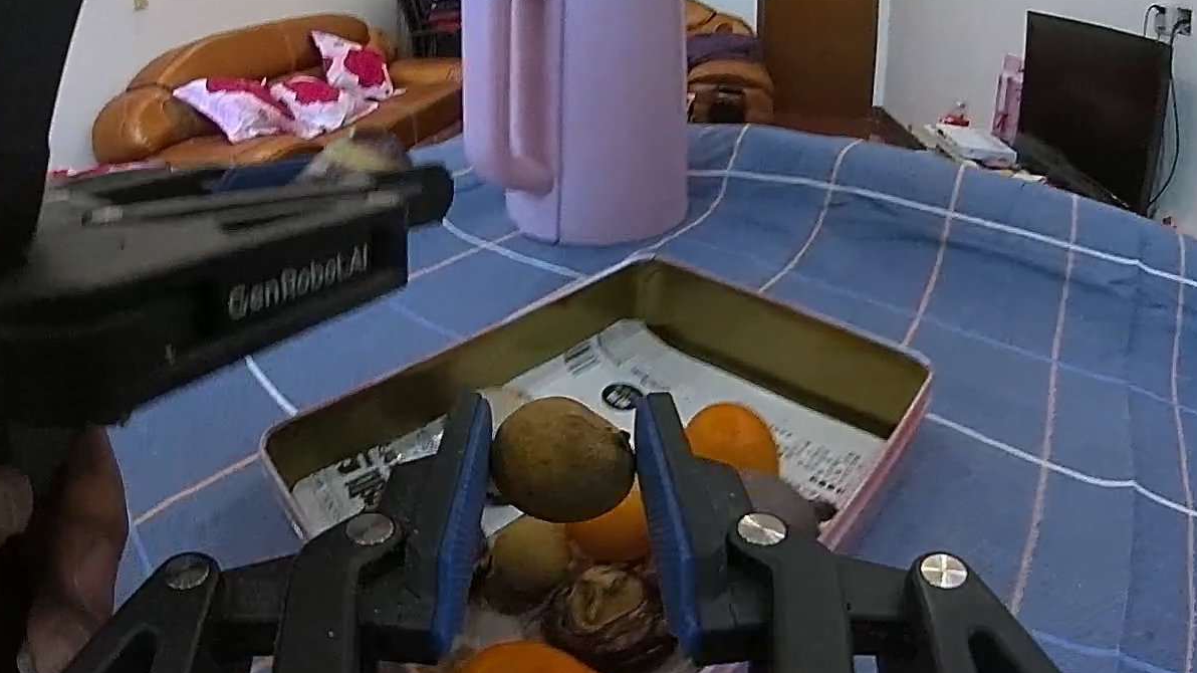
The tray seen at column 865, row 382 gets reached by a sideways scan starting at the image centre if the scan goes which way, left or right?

Right

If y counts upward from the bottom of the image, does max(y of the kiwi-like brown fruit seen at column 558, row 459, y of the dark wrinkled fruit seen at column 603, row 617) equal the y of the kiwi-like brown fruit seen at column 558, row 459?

Yes

